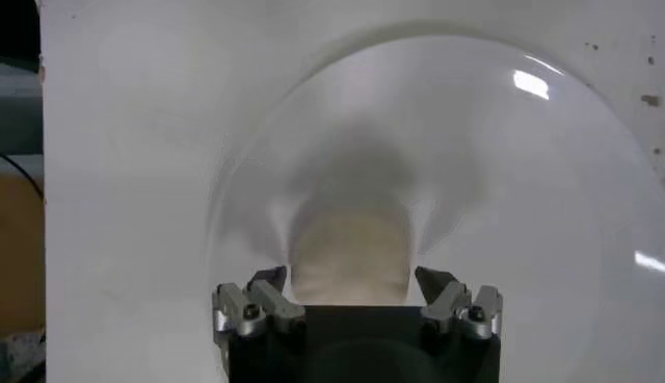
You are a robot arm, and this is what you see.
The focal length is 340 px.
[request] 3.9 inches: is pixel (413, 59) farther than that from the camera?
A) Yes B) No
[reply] A
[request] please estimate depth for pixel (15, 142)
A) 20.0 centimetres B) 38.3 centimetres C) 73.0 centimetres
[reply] C
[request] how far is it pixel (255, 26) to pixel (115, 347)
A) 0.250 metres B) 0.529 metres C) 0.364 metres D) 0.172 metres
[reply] A
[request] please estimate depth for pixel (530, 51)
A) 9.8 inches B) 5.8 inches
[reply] A
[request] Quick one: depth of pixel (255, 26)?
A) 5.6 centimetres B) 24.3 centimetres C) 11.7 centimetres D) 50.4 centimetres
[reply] B
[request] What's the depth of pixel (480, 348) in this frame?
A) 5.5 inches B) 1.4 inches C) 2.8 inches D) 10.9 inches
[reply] A
